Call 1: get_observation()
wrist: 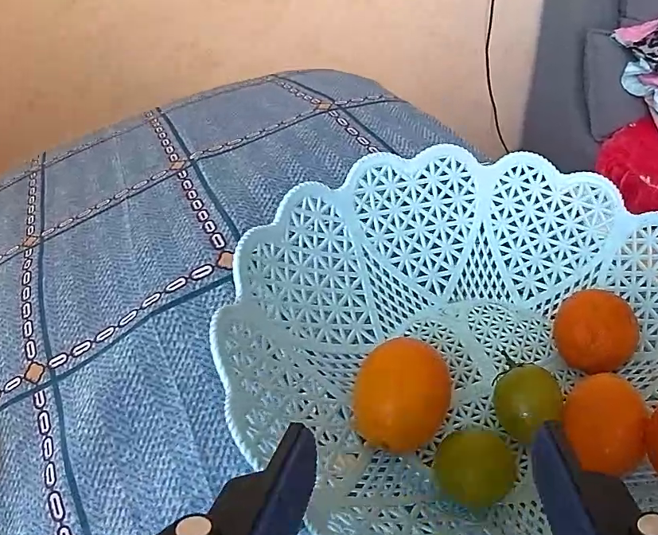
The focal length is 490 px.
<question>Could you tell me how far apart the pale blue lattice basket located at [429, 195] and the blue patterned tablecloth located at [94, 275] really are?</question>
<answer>About 20.0 cm</answer>
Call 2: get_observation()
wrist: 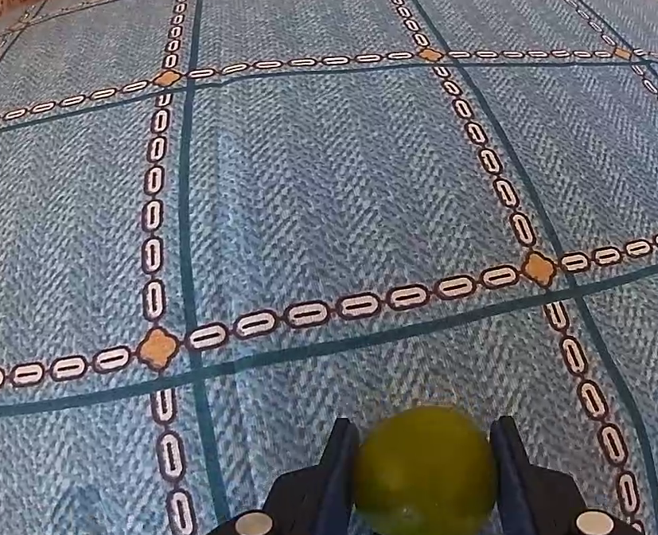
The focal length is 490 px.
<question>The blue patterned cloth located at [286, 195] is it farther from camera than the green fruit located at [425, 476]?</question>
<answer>Yes</answer>
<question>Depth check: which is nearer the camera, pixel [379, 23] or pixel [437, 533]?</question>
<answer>Pixel [437, 533]</answer>
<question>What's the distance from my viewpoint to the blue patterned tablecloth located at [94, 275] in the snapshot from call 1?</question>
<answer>About 27.4 cm</answer>
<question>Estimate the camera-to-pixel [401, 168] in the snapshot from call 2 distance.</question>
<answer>About 17.7 cm</answer>
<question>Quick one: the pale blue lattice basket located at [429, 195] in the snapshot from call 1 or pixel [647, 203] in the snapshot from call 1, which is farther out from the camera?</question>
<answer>Pixel [647, 203] in the snapshot from call 1</answer>
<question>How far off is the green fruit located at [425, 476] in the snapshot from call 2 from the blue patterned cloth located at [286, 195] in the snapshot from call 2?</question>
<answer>About 10.4 cm</answer>
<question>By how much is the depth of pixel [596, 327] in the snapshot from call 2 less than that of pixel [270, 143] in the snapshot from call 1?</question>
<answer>20.5 cm</answer>
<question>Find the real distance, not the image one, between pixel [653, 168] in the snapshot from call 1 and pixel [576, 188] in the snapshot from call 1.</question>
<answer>About 111.9 cm</answer>
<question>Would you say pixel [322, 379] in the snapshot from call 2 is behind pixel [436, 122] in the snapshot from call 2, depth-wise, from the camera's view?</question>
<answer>No</answer>
